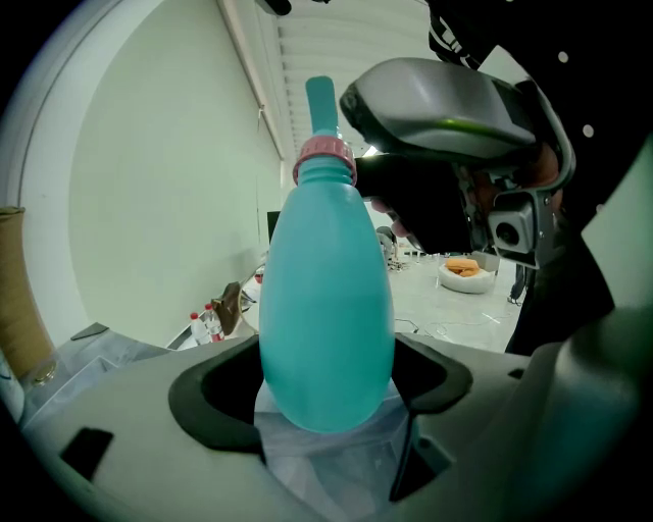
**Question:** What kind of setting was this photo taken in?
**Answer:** It was taken indoors, in a room with pale walls and a shiny light floor.

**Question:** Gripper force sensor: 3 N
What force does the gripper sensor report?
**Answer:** The gripper sensor reports a force of 3 N.

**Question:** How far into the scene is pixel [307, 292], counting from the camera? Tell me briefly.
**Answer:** Its depth is about 0.062m.

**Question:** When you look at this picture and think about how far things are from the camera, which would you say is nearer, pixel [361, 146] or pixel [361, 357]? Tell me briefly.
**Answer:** Pixel [361, 357] is nearer the lens.

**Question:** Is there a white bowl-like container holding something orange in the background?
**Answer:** Yes, there is.

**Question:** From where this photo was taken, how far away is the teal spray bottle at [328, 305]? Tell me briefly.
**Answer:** About 0.061m.

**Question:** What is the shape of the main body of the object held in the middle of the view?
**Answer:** It is rounded and elongated, narrowing toward the neck at the top.

